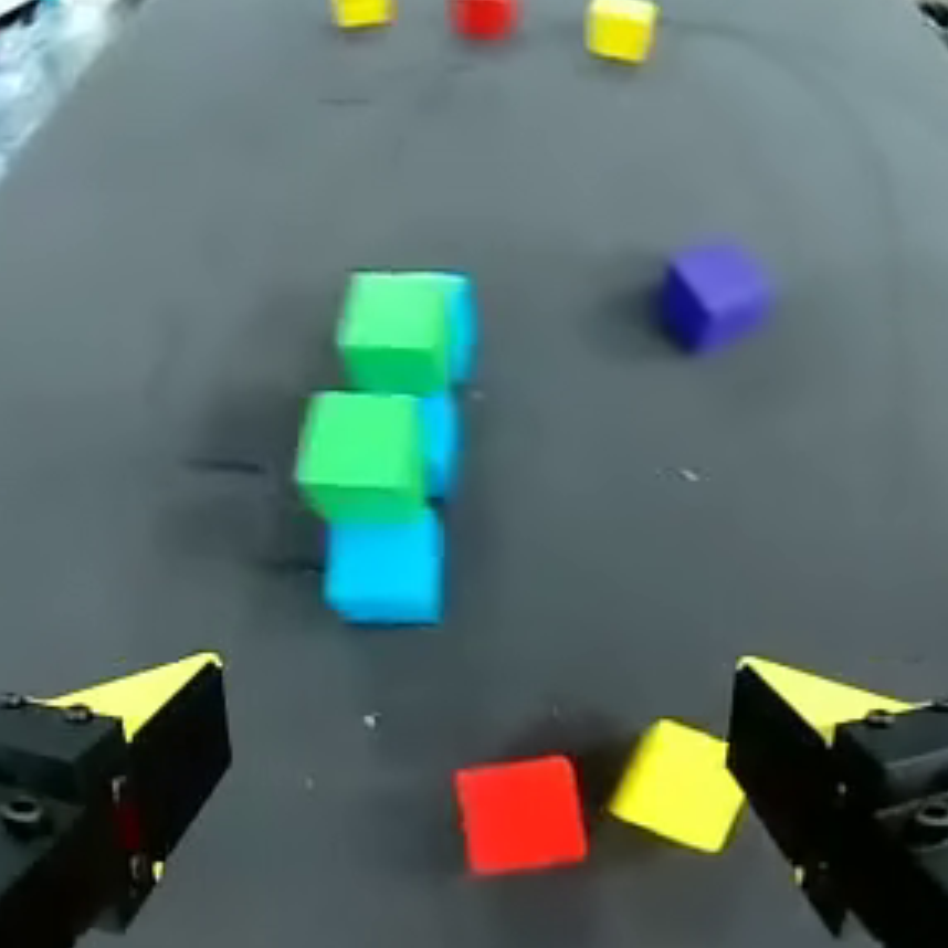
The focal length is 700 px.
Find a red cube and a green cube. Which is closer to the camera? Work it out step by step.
Red cube: at (522, 813), depth ≈ 16.5 cm
Green cube: at (359, 455), depth ≈ 19.0 cm
Compare the depths: 16.5 < 19.0
Closer to the camera: red cube
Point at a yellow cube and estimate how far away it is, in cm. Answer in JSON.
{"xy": [677, 793], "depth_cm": 16.3}
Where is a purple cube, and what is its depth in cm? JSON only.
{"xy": [720, 296], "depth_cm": 24.6}
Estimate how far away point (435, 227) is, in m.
0.316
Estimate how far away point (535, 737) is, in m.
0.202
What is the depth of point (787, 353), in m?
0.265
